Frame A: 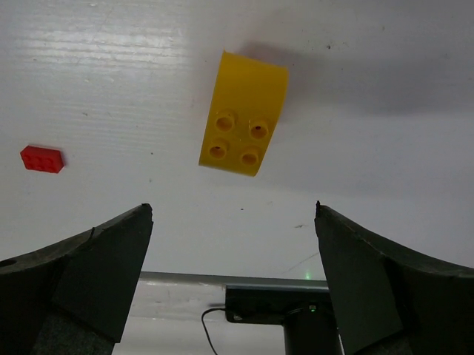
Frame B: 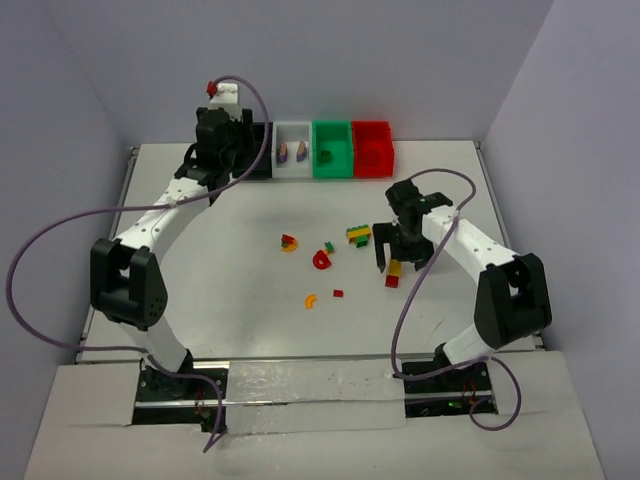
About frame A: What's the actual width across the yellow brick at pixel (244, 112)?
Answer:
about 3.1 cm
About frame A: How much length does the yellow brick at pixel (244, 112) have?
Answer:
about 5.6 cm
